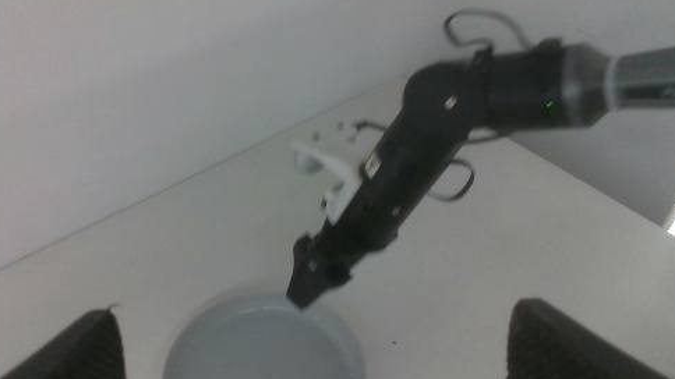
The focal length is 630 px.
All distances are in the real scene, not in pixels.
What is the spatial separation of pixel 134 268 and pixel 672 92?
54.4cm

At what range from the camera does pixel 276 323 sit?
64.0cm

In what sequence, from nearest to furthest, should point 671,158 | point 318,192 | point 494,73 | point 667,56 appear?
1. point 667,56
2. point 494,73
3. point 318,192
4. point 671,158

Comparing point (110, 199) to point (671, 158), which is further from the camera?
point (671, 158)

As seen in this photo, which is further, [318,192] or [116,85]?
[318,192]

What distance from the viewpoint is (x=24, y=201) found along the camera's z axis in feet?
2.149

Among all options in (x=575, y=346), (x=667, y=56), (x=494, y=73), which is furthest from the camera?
(x=494, y=73)

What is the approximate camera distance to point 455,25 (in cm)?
102.5

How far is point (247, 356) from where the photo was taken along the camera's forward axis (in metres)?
0.612

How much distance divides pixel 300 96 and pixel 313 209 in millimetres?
185

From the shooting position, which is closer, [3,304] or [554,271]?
[3,304]

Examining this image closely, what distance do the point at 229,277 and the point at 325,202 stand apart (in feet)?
0.661

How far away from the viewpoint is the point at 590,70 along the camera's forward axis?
397 mm

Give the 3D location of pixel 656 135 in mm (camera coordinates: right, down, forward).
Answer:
(420, -71, 865)

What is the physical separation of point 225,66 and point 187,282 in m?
0.257

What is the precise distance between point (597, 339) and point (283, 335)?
552 millimetres

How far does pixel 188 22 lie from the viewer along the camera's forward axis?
2.207 ft

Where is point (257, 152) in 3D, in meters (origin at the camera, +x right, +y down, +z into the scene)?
(-0.108, -0.050, 0.841)

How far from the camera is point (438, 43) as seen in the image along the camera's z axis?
1026 millimetres

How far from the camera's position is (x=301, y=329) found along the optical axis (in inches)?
25.09

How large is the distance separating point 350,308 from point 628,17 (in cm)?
52.4

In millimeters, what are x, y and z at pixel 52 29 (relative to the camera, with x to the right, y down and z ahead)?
(-263, -148, 572)

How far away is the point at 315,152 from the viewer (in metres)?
0.538
